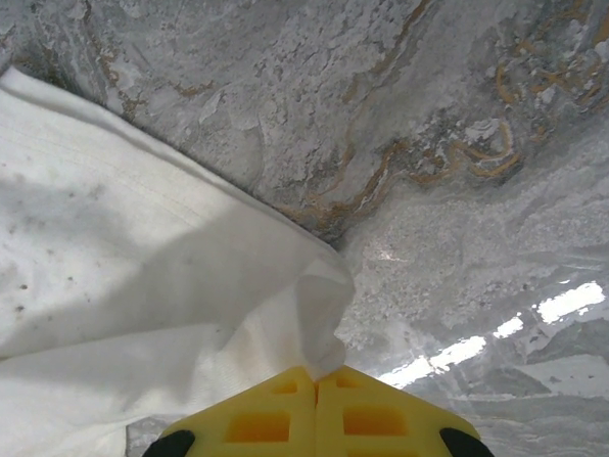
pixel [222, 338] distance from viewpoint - 179 millimeters
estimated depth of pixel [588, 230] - 142 millimeters
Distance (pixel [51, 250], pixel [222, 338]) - 91 millimeters
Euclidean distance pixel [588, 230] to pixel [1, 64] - 254 millimeters
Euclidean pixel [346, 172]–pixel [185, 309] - 96 millimeters
